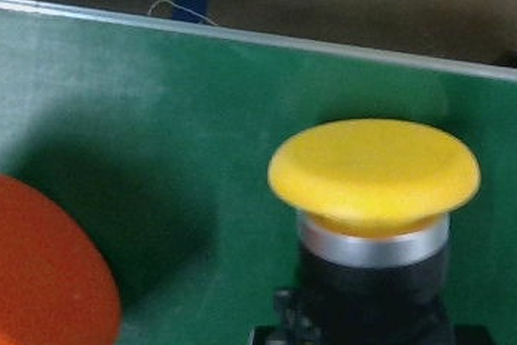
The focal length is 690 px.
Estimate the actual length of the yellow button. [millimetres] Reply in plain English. Estimated 40 mm.
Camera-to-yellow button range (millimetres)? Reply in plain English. About 125 mm.
